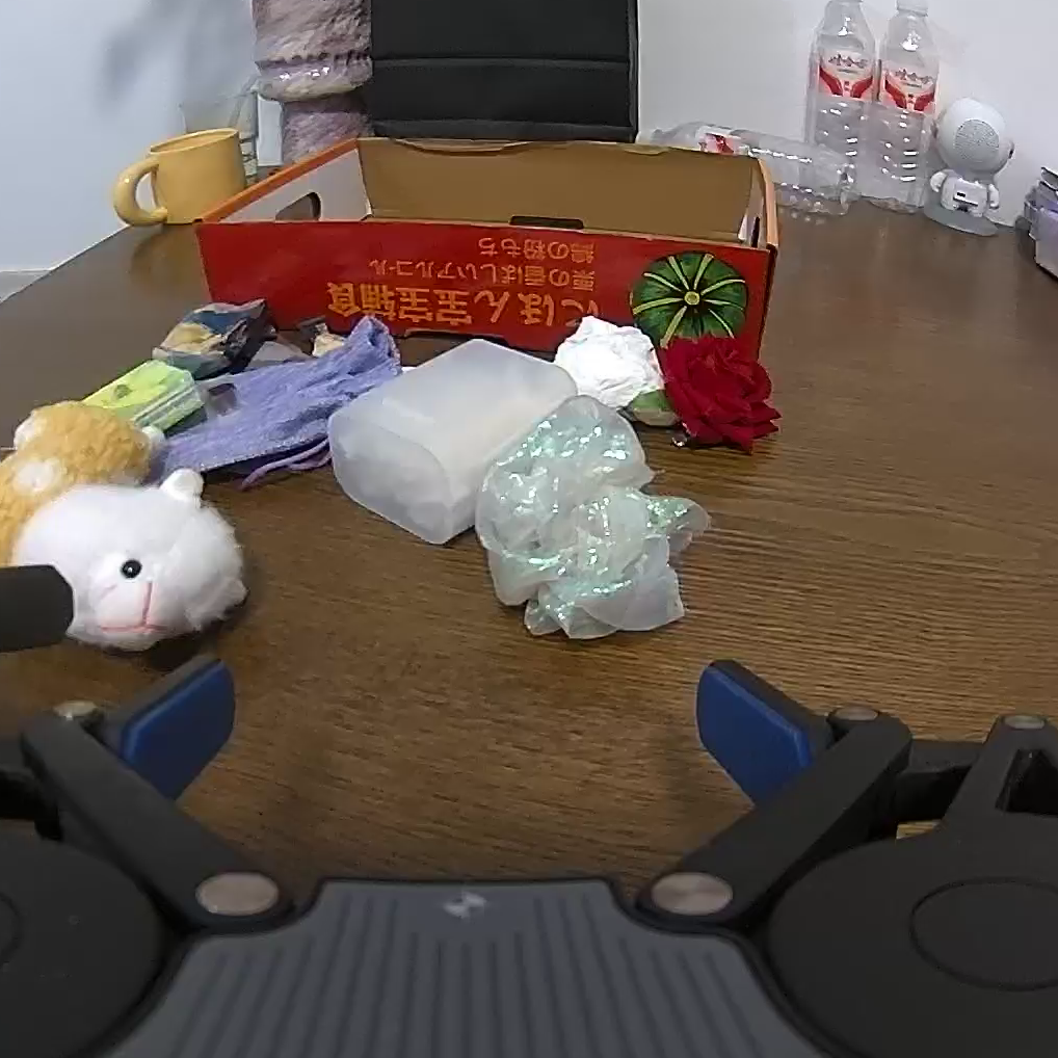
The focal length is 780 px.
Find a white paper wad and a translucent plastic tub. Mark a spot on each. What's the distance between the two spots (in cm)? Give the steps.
White paper wad: pixel (612, 358), depth: about 33.5 cm
Translucent plastic tub: pixel (435, 431), depth: about 27.5 cm
Gap in the image plane: about 8.4 cm
Depth gap = 33.5 - 27.5 = 6.0 cm
Straight-line distance = sqrt(gap in the image plane^2 + depth gap^2) = sqrt(8.4^2 + 6.0^2) = 10.3 cm
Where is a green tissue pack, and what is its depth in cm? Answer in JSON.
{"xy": [151, 392], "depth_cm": 34.4}
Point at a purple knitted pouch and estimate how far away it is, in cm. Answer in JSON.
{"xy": [289, 405], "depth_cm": 33.8}
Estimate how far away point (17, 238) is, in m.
1.090
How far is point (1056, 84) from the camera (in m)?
0.546
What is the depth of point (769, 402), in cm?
36.0
